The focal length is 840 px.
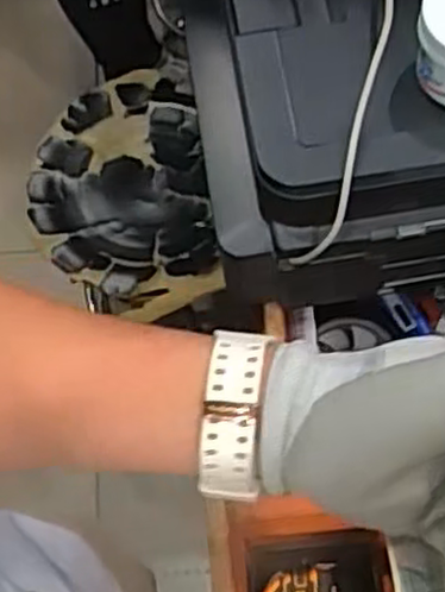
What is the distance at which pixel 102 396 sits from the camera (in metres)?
0.367

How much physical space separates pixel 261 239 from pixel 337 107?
0.119m

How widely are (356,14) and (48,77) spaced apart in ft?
4.243

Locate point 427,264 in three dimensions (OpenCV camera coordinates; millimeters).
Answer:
(162, -24, 664)

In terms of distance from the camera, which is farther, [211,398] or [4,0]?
[4,0]

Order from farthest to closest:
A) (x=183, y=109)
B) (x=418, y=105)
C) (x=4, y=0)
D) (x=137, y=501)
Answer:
1. (x=4, y=0)
2. (x=137, y=501)
3. (x=183, y=109)
4. (x=418, y=105)

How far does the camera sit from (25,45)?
5.835ft

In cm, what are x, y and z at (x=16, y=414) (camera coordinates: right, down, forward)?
(-9.1, 5.3, 37.2)

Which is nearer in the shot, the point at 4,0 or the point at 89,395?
the point at 89,395

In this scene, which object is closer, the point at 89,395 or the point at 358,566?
the point at 89,395

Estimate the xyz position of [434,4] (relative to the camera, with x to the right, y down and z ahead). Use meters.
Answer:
(0.138, -0.189, 0.553)

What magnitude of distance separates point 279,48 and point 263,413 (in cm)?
32.5

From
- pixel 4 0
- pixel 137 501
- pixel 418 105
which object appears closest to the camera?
pixel 418 105

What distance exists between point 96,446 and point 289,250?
0.271m

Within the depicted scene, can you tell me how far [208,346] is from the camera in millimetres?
369

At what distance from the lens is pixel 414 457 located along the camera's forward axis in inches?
13.50

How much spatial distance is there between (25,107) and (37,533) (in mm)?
1454

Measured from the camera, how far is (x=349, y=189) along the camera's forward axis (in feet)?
1.855

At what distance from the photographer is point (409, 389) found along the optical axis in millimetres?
337

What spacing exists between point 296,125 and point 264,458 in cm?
27.8

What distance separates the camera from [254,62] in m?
0.591

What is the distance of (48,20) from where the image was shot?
1775 mm

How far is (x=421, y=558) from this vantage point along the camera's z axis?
2.394 feet
